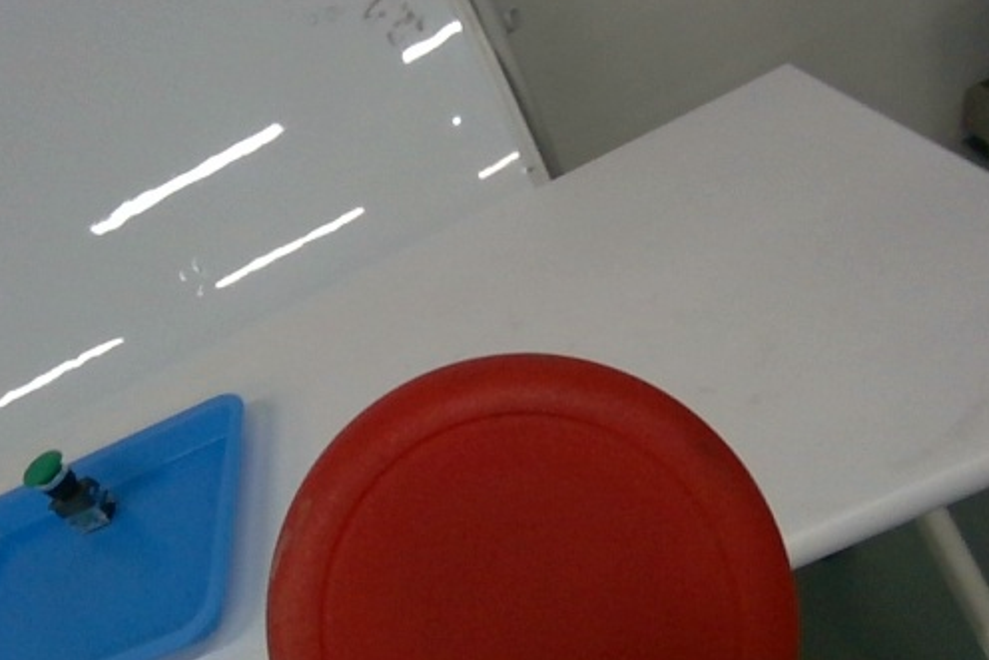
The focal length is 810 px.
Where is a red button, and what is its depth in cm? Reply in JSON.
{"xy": [533, 629], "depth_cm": 6.4}
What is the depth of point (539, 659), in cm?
6.4
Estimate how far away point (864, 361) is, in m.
0.48
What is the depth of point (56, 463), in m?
0.64
